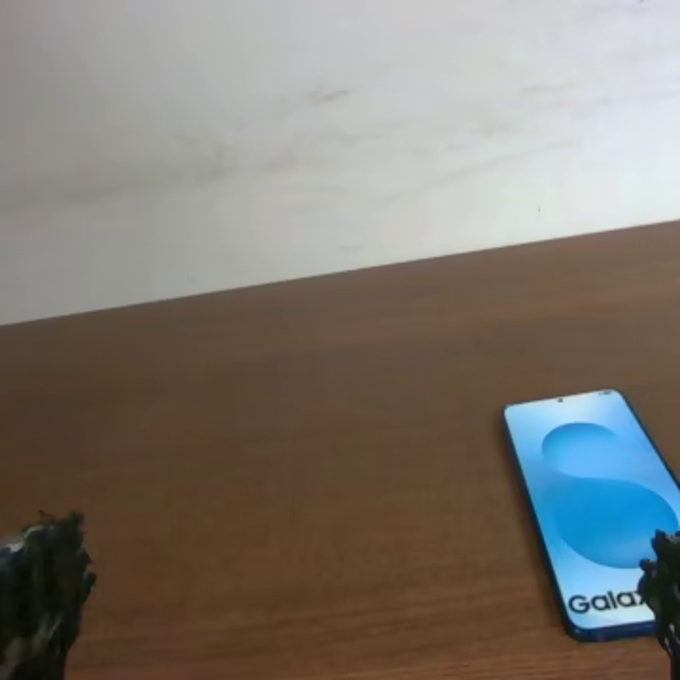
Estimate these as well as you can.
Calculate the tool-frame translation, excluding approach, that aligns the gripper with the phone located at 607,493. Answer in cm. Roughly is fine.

12 right and 13 down

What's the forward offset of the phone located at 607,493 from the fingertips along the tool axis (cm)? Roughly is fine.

17

